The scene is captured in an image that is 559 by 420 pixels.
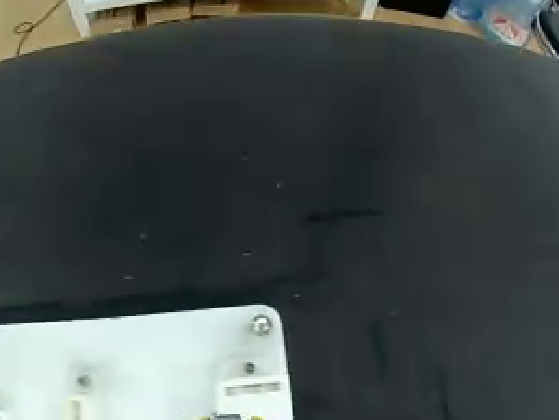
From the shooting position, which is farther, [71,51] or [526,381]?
[71,51]

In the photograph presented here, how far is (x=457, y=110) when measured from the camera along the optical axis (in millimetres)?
260

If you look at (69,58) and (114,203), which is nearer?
(114,203)

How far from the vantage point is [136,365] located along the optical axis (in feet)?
0.525

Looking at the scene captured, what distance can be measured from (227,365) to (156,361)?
0.033 meters

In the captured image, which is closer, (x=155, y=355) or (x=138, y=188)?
(x=155, y=355)

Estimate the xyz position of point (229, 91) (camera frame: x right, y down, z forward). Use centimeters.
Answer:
(-3.1, -7.7, 24.4)

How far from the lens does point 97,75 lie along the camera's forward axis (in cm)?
24.6

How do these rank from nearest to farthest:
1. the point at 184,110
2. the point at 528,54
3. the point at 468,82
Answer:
the point at 184,110 → the point at 468,82 → the point at 528,54

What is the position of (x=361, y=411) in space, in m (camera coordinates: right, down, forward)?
(0.040, 0.092, 0.163)

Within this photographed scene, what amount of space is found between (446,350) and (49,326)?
0.202 meters

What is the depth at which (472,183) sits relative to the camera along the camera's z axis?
23.1 cm

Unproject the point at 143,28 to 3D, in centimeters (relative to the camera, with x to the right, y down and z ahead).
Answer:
(-10.0, -14.6, 27.2)

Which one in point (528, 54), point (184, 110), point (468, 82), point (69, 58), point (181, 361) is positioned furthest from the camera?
point (528, 54)

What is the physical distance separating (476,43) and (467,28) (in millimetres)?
1375

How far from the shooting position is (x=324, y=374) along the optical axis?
0.170 meters

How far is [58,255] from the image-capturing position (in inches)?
7.27

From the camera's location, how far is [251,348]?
0.167 meters

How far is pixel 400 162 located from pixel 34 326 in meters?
0.223

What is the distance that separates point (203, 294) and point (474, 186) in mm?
177

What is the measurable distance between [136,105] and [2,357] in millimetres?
169

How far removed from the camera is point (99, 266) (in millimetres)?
184

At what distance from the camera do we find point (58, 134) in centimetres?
22.1
